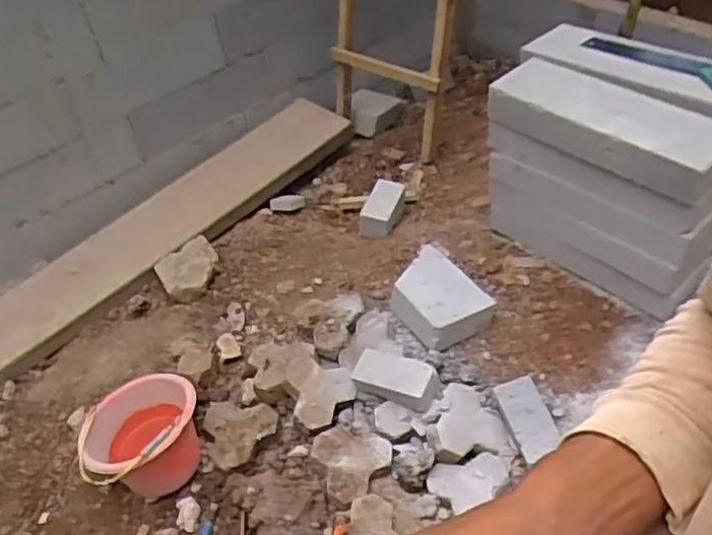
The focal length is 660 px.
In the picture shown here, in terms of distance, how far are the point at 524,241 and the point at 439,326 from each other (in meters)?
0.436

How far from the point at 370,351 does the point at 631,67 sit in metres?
0.926

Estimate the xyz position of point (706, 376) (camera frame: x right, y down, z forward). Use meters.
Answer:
(0.206, 0.064, 0.385)

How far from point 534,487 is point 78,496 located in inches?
63.31

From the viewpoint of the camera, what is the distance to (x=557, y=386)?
1.655 m

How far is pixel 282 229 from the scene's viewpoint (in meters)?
2.231

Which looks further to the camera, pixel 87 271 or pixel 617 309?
pixel 87 271

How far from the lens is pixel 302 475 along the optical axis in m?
1.585

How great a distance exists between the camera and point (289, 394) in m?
1.686

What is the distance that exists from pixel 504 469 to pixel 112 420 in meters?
0.944

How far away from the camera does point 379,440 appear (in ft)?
5.207

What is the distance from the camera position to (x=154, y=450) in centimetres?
146.1

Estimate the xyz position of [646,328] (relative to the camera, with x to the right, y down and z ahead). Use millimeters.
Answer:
(757, 159, 1708)

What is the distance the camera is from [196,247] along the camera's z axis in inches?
83.50

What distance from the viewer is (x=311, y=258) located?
211.1 cm

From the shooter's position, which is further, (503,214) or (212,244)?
(212,244)

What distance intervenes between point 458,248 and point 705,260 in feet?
2.218

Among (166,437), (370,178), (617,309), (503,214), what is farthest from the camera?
(370,178)

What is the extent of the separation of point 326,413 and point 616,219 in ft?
2.796

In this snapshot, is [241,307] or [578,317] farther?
[241,307]

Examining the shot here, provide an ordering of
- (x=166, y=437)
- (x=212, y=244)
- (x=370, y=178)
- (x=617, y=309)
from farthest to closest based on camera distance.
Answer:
(x=370, y=178)
(x=212, y=244)
(x=617, y=309)
(x=166, y=437)

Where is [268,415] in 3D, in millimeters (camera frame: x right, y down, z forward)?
(-226, 383, 1699)

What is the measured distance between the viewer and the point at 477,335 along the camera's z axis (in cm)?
177.3
